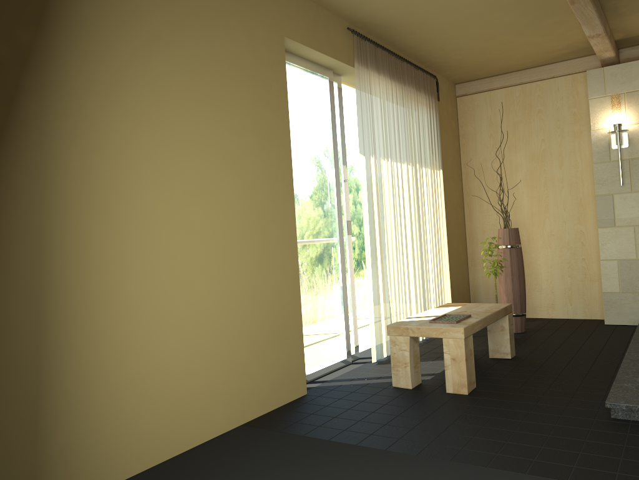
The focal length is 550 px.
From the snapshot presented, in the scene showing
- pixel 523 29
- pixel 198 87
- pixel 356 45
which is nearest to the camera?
pixel 198 87

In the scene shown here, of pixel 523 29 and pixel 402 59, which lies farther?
pixel 402 59

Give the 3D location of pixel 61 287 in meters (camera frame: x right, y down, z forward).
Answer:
(-1.03, 0.22, 2.21)

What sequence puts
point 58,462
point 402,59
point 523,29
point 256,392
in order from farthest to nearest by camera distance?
point 402,59, point 523,29, point 256,392, point 58,462

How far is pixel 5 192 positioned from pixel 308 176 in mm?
2269

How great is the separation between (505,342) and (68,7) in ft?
11.6

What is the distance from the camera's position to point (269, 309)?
10.8 feet

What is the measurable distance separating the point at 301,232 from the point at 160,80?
1.56 meters

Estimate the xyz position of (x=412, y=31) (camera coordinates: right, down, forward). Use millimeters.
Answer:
(771, -1661, 4602)

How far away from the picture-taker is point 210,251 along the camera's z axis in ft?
9.57

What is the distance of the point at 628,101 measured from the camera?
16.8 feet

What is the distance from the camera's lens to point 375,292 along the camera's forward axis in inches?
171

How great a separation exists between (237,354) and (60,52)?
5.63ft

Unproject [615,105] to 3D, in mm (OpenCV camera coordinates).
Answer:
(2698, -1143, 5042)

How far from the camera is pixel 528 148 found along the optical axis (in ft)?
19.4

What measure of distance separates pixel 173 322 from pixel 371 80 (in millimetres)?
2710

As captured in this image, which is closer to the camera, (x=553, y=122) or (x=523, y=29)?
(x=523, y=29)

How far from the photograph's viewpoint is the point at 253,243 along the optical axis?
3206 millimetres

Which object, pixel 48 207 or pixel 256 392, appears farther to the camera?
pixel 256 392

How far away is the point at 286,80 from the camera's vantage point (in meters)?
3.58

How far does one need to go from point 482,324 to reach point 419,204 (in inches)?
69.3

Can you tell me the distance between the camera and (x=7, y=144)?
2.07 metres

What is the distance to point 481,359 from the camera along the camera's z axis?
4184mm
